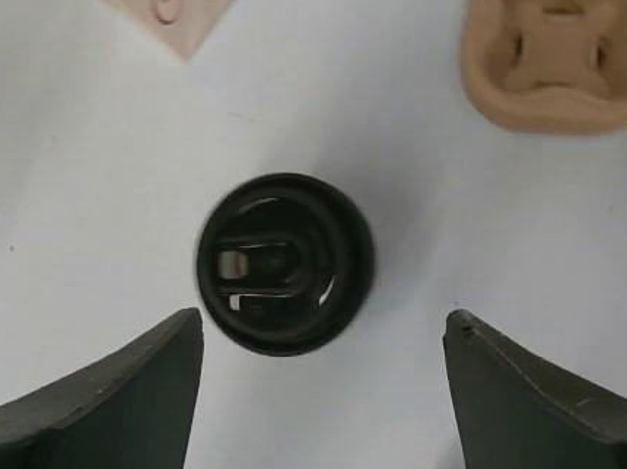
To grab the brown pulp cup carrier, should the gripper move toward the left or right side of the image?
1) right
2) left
1

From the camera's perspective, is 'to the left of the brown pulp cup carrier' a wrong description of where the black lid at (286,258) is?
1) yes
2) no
2

